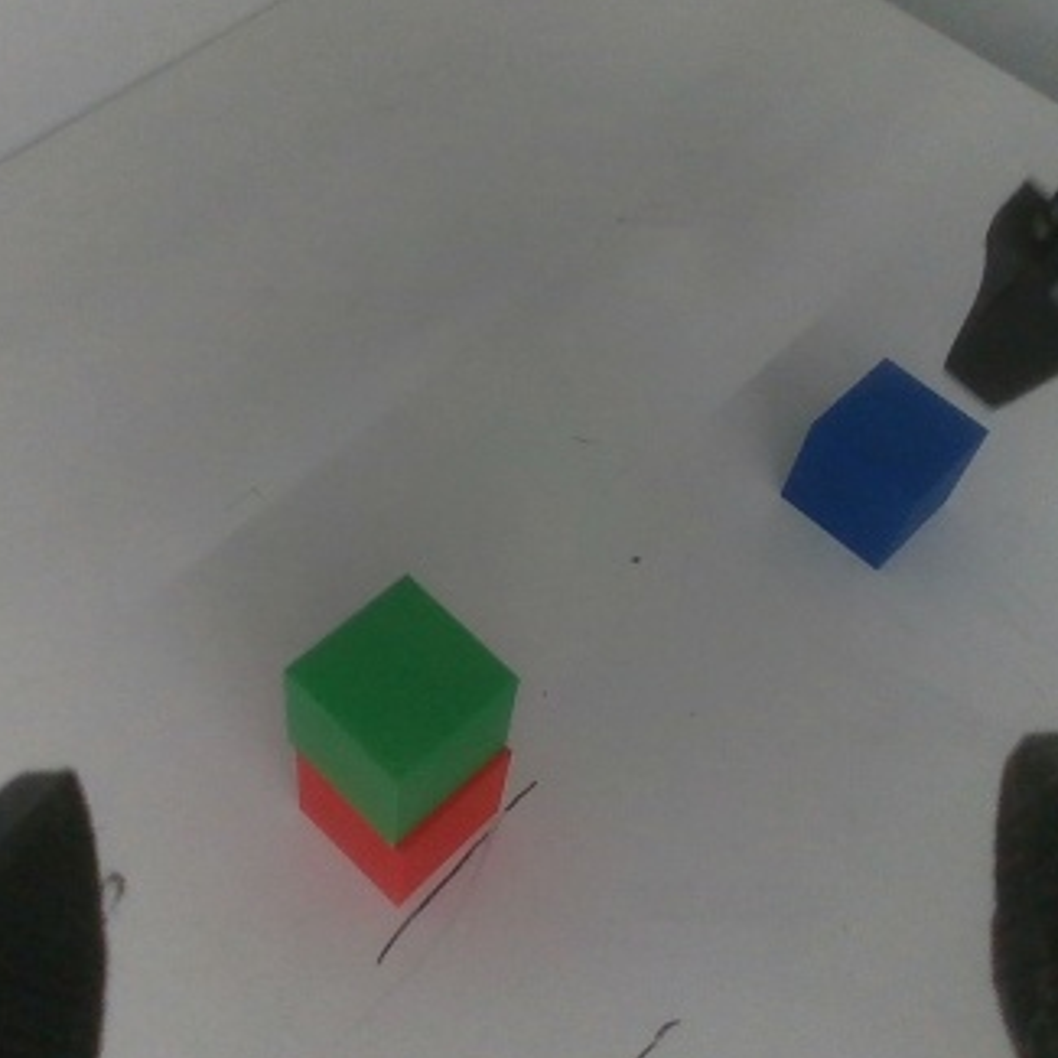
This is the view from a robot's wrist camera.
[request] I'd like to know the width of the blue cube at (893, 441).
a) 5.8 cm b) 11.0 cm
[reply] a)
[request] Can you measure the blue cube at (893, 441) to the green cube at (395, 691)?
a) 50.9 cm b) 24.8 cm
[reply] b)
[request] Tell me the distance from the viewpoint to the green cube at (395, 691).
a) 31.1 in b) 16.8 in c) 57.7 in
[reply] b)
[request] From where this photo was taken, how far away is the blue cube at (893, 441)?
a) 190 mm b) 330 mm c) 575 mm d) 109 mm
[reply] c)
